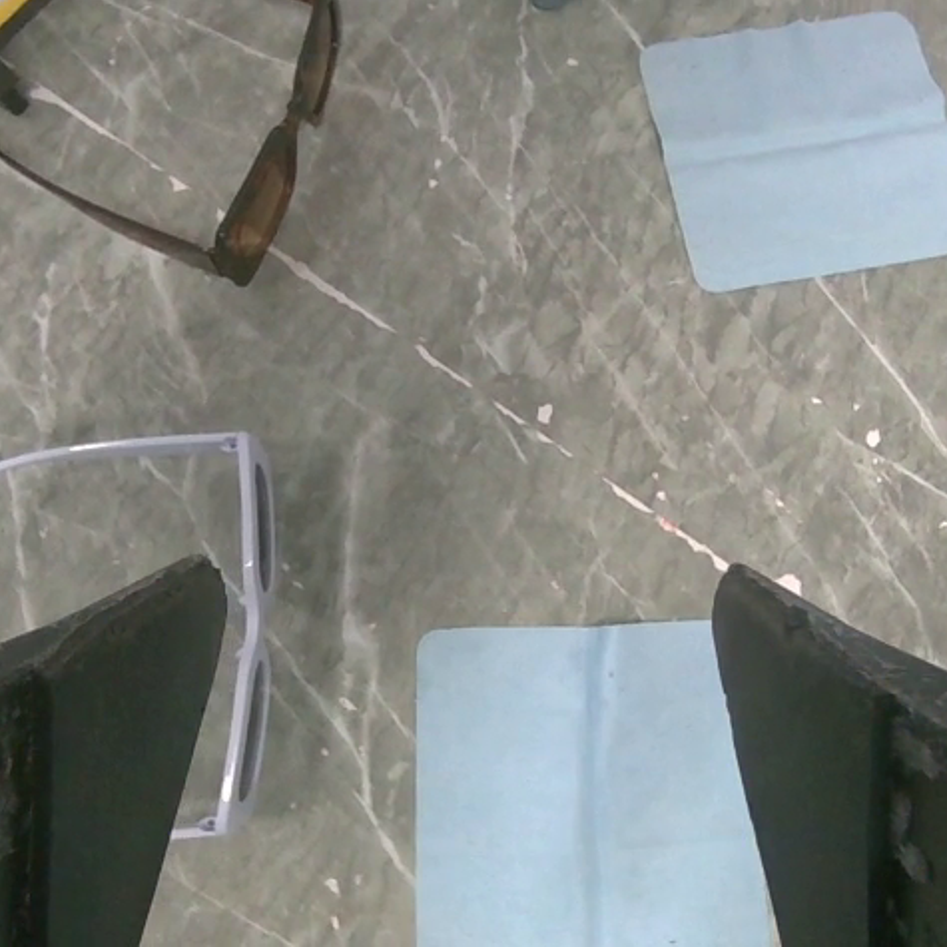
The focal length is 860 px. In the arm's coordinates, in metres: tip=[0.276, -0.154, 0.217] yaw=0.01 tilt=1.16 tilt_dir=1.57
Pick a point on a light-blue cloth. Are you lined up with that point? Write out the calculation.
Light-blue cloth: at (810, 144)
Where the gripper would land if lowered vertically: (474, 654)
Gap right in the picture ≈ 0.154 m
Gap up in the picture ≈ 0.236 m
Picture right, in the arm's axes = (cos(yaw), sin(yaw)) = (cos(0.01), sin(0.01)) = (1.000, 0.010)
Picture up, in the arm's axes = (-sin(yaw), cos(yaw)) = (-0.010, 1.000)
Move = gap right × picture right + gap up × picture up = 0.154 × (1.000, 0.010) + 0.236 × (-0.010, 1.000) = (0.152, 0.238) m
Target = tip + move = (0.276, -0.154) + (0.152, 0.238) = (0.428, 0.084) m
Length of the move = √(0.152² + 0.238²) = 0.282 m
Lined up (within 0.02 m)? 0.282 ≥ 0.02, so no
